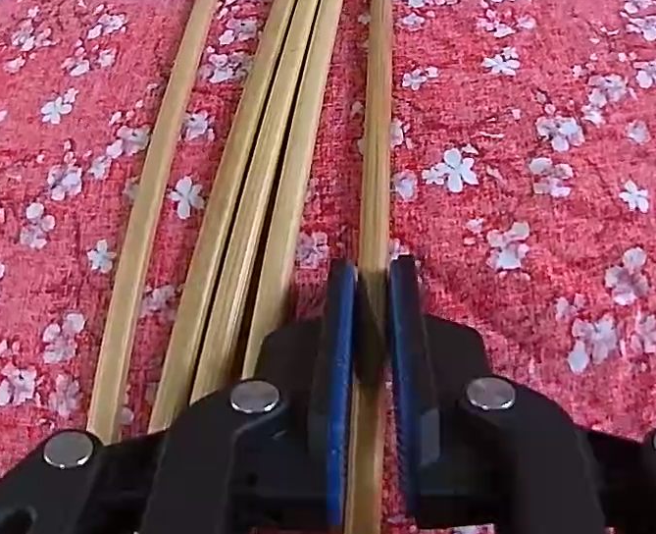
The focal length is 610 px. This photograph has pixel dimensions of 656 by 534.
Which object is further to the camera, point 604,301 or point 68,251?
point 68,251

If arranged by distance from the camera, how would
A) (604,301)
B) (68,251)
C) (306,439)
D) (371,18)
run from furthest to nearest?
(371,18)
(68,251)
(604,301)
(306,439)

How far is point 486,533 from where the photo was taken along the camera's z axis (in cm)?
11.2

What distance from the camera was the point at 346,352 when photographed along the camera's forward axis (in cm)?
9.0

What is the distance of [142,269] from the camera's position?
5.56 inches

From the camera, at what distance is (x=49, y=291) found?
144mm

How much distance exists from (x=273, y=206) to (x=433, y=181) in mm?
40

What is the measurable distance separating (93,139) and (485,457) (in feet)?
0.453

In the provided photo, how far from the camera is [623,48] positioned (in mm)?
158

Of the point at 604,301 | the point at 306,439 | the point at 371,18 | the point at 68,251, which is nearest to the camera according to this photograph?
the point at 306,439

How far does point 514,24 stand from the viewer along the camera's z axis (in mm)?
166

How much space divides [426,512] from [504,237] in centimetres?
8.3

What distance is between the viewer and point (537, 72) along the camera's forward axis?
0.156 metres

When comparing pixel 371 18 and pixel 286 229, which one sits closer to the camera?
pixel 286 229

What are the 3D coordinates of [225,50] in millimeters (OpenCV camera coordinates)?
(-32, -64, 172)

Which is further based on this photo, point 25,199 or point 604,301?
point 25,199

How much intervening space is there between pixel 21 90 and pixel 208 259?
3.68 inches

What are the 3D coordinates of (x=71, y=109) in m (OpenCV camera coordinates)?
(-0.079, -0.044, 0.168)

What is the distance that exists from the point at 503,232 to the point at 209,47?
4.06 inches

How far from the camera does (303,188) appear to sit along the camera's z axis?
5.79 inches

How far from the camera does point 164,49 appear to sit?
0.572 feet

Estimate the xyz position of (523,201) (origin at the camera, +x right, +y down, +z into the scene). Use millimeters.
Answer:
(47, -15, 140)

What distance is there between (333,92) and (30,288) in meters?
0.098
